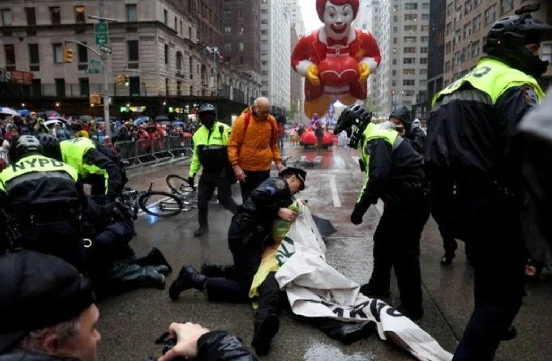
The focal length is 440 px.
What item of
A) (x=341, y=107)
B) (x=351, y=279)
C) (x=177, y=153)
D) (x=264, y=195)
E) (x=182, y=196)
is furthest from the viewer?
(x=341, y=107)

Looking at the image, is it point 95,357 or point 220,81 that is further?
point 220,81

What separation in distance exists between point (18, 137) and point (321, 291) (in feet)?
9.71

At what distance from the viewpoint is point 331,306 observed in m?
3.80

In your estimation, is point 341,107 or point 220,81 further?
point 220,81

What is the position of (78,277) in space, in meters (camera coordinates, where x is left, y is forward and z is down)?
(0.64, 1.43, 0.31)

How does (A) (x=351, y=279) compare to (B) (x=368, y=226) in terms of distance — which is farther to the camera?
(B) (x=368, y=226)

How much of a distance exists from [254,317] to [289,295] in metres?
0.35

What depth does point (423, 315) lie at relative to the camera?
13.0ft

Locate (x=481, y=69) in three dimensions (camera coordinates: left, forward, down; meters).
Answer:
(-1.25, 2.68, -0.67)

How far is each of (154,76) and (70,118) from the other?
2430 centimetres

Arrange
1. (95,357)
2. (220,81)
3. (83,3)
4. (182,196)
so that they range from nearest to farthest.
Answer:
(95,357), (182,196), (83,3), (220,81)

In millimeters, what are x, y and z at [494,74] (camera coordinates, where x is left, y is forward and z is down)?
(-1273, 2564, -615)

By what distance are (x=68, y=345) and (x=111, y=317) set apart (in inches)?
113

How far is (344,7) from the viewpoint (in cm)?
1305

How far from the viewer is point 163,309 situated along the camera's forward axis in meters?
4.13

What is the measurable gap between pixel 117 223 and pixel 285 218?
1814 millimetres

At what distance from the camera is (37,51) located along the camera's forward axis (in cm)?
4719

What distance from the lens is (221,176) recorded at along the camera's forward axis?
6.90 m

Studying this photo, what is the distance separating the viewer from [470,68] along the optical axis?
58748mm

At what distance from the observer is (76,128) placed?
7251 millimetres

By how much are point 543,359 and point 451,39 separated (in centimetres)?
7924

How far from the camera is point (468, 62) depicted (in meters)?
62.2
